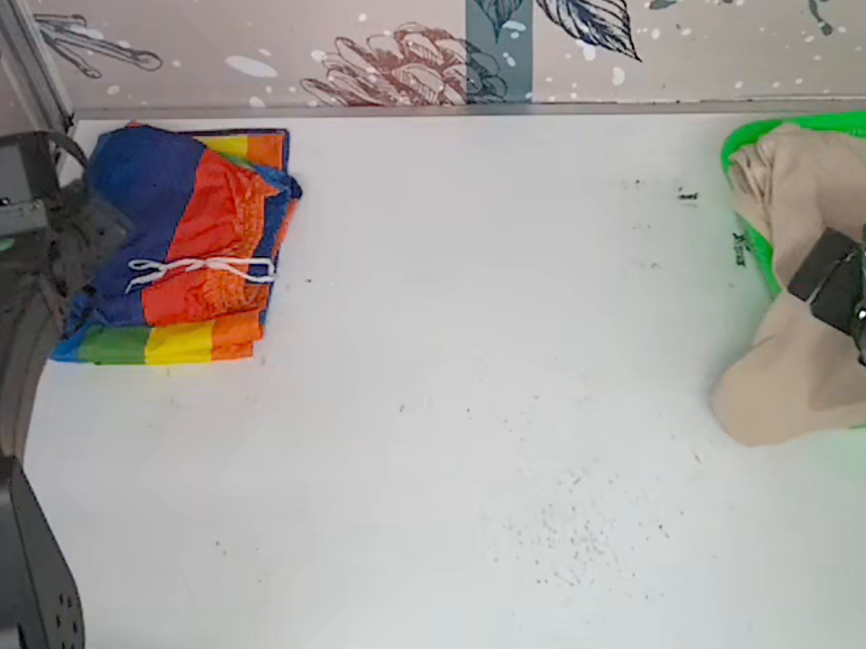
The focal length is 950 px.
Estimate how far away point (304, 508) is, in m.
0.90
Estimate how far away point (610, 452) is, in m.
0.93
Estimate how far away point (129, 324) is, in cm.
99.7
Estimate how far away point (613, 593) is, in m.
0.85
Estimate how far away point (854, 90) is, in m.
1.29
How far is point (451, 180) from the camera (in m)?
1.16
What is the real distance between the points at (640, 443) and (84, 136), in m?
0.80
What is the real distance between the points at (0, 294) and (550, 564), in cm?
53.7
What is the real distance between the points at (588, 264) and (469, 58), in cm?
33.6
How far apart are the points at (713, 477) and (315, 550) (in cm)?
38.6
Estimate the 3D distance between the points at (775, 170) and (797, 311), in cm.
20.4
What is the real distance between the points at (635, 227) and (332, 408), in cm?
41.3
